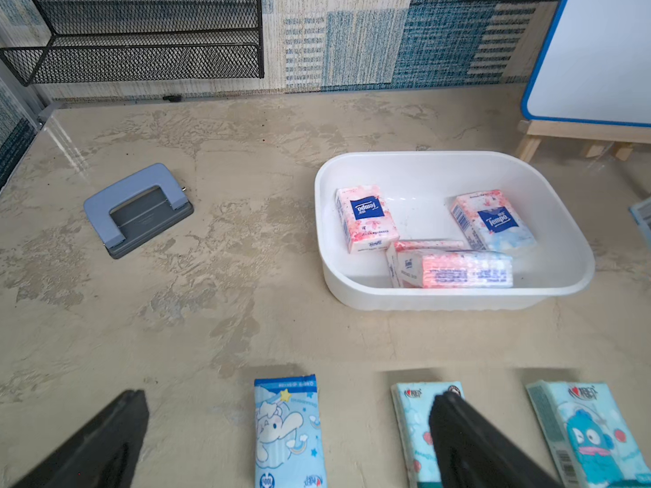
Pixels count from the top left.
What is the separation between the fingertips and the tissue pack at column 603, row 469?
Roughly 26.3 centimeters.
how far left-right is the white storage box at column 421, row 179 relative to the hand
Right: 15.4 centimeters.
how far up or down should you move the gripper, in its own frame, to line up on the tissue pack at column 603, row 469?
Down: 14.1 centimeters.
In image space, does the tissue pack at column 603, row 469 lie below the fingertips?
Yes.
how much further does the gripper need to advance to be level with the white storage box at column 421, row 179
Roughly 28.0 centimeters.
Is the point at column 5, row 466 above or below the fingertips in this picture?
Below.
